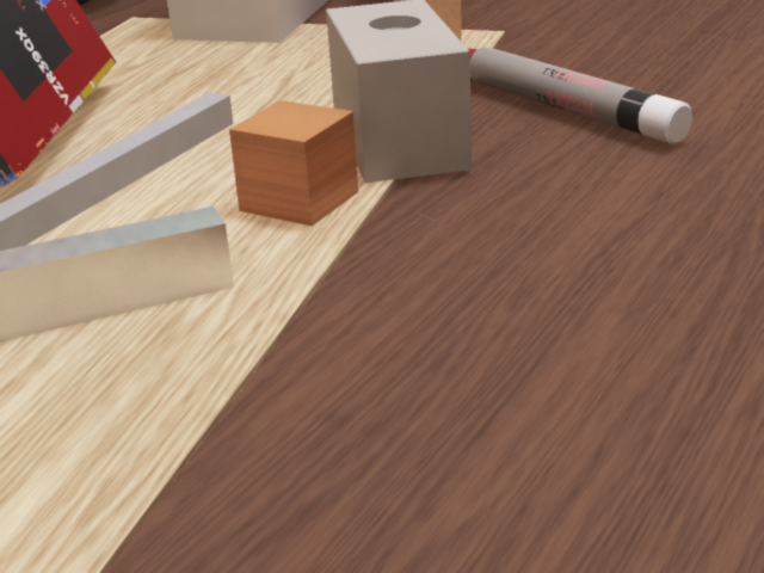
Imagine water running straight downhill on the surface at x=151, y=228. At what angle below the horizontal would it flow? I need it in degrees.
0
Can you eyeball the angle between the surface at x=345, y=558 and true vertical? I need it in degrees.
90
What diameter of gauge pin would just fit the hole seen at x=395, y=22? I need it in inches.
0.8
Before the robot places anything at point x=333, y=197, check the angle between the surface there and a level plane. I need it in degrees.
90
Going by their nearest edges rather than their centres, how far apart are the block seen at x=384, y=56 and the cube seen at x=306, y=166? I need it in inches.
0.3
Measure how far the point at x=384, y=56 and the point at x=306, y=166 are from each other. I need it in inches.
2.1
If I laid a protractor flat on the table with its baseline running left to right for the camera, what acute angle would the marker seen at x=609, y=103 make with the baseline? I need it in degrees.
51
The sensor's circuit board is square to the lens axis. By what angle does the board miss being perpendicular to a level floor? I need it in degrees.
29
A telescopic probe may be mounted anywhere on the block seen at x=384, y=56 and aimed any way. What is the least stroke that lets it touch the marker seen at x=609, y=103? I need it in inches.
1.1
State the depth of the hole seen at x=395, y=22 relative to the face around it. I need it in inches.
0.2
